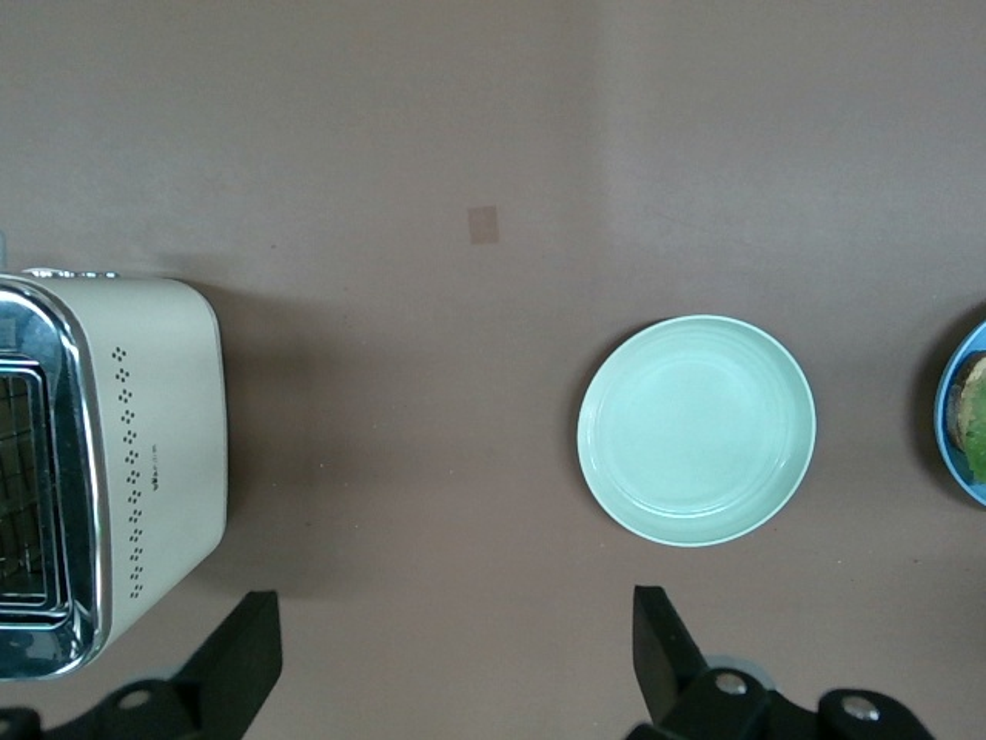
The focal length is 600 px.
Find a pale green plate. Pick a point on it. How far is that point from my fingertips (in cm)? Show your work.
Where the fingertips would meet: at (460, 602), depth ~ 16.4 cm
Pale green plate: at (697, 420), depth ~ 51.1 cm
Ahead = object depth - fingertip depth = 51.1 - 16.4 = 34.7 cm
Right of the fingertips ~ 18.1 cm
Down from the fingertips ~ -2.5 cm
Total distance = sqrt(ahead**2 + right**2 + down**2) = sqrt(34.7**2 + 18.1**2 + (-2.5)**2) = 39.2 cm
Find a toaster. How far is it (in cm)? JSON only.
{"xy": [111, 361], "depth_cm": 35.8}
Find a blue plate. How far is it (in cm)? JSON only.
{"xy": [952, 461], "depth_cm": 50.0}
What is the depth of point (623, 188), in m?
0.488
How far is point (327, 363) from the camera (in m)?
0.514
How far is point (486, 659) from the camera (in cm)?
55.7
